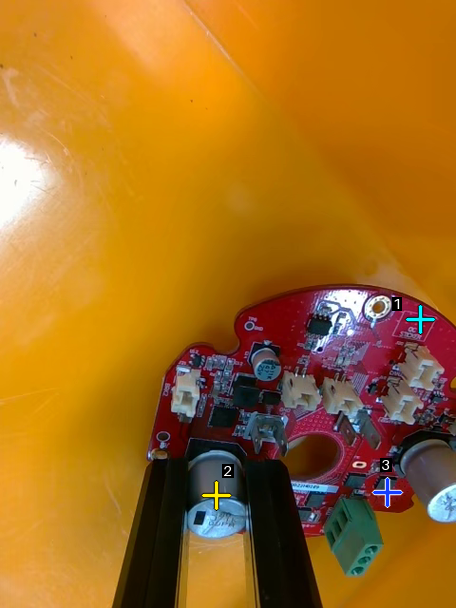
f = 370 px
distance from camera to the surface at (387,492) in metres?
0.118 meters

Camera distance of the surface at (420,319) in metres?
0.095 meters

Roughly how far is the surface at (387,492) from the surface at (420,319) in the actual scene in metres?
0.061 meters

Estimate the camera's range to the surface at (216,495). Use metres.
0.087 meters

